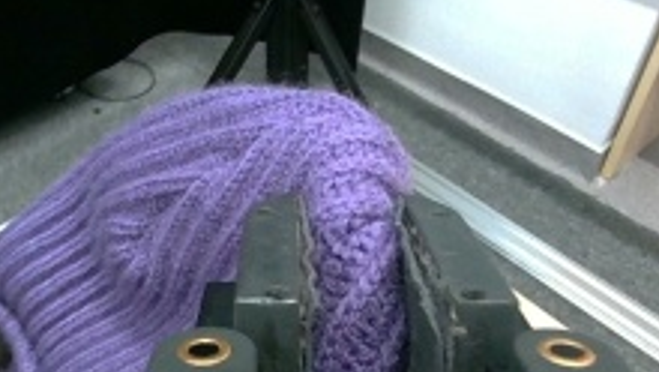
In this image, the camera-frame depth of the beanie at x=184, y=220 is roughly 0.5 ft.
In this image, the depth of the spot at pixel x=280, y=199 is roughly 0.4 ft.
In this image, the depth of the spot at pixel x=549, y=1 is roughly 4.5 ft.
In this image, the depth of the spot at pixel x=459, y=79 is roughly 5.4 ft.
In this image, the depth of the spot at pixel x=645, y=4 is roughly 4.1 ft.
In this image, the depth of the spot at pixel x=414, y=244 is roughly 0.3 ft.
